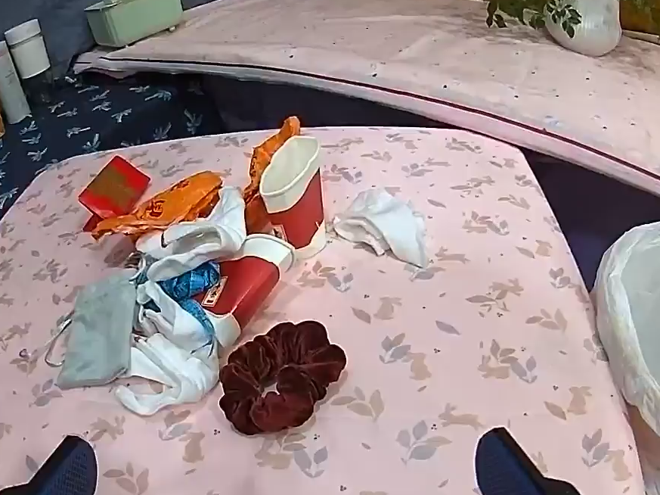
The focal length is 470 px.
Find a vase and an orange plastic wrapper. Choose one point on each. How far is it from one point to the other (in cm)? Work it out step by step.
Vase: pixel (597, 34), depth ≈ 60.6 cm
Orange plastic wrapper: pixel (186, 201), depth ≈ 41.2 cm
Offset across the image ≈ 77.6 cm
Depth offset = 60.6 − 41.2 = 19.4 cm
Straight-line distance = √(offset across the image² + depth offset²) = √(77.6² + 19.4²) = 80.0 cm
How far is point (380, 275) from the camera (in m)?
0.38
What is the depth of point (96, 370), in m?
0.34
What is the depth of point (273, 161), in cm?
36.8
